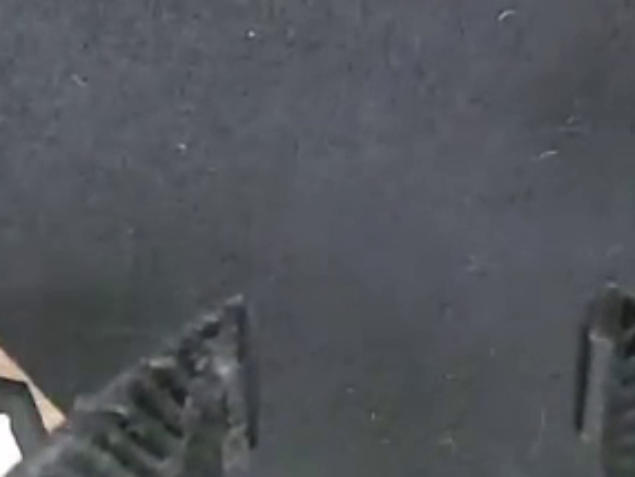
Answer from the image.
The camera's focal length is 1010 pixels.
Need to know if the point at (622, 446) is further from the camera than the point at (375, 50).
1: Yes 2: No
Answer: 2
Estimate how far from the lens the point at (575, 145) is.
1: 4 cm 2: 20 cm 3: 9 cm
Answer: 2
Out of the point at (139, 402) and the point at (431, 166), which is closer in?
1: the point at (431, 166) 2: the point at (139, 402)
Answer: 2
